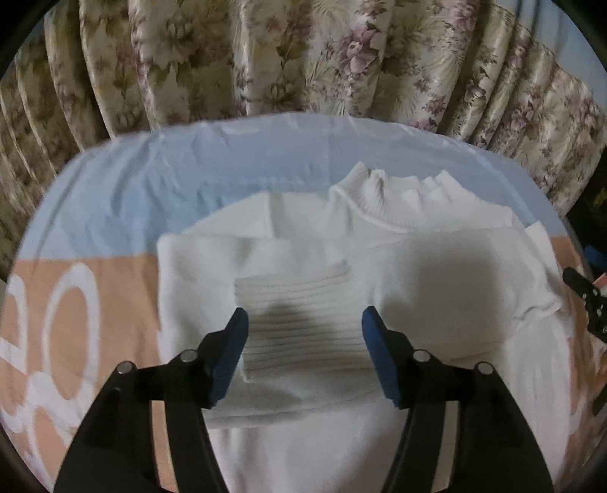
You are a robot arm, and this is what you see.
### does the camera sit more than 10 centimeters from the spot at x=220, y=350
No

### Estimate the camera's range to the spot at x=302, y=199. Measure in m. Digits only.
0.197

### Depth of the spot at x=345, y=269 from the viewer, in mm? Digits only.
167

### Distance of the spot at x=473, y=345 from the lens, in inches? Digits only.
5.5

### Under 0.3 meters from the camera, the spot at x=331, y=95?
No

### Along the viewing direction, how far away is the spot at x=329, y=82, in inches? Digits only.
16.8

